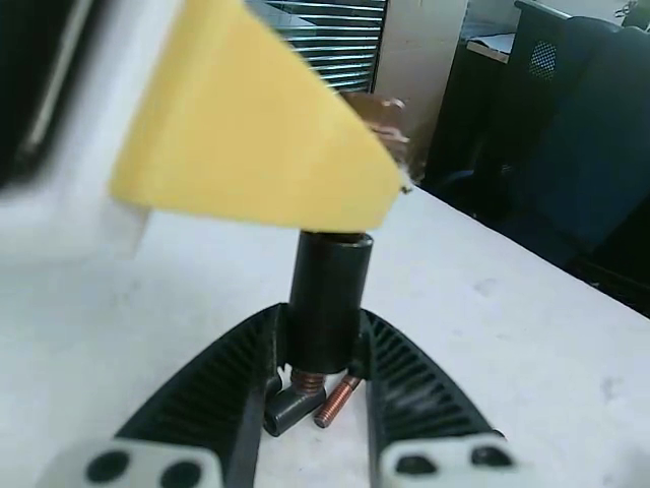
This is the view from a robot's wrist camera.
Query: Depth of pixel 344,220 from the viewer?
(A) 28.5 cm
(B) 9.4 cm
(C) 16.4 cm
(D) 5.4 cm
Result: B
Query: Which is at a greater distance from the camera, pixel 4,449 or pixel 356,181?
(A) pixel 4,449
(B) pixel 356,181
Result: A
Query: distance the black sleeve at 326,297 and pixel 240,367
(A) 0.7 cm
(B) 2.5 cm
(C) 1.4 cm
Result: B
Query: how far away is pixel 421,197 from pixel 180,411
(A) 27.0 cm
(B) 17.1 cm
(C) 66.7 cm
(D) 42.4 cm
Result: D
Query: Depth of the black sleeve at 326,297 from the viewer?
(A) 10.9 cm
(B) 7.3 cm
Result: A
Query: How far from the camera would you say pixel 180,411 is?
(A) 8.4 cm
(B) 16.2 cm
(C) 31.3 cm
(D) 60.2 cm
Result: A
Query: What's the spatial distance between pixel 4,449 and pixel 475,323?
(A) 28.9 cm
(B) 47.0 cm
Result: A
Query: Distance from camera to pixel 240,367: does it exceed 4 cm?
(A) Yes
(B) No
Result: A
